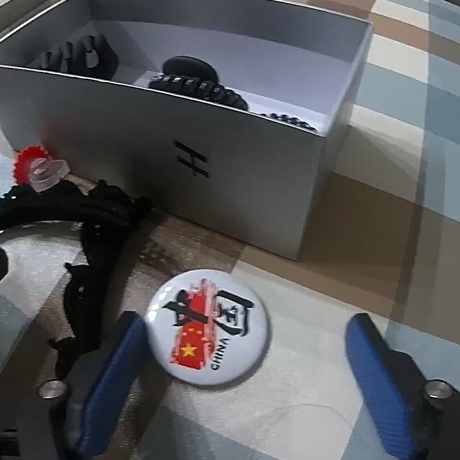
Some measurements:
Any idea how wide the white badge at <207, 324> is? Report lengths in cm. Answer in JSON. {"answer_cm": 4.2}
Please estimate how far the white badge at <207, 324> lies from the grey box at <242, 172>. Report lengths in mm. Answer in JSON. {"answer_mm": 52}
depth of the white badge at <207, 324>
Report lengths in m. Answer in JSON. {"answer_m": 0.115}
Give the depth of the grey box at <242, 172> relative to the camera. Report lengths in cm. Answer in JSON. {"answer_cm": 11.1}
